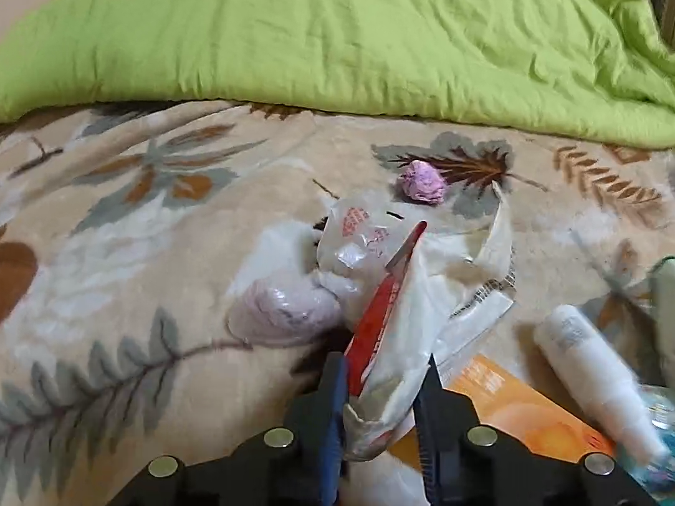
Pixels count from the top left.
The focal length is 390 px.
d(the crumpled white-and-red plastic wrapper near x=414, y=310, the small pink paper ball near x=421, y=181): 16 cm
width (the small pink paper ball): 3 cm
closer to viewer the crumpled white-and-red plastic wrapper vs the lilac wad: the crumpled white-and-red plastic wrapper
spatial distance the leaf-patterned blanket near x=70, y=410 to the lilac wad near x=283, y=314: 11 cm
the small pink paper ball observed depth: 26 cm
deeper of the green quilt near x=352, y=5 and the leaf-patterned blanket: the green quilt
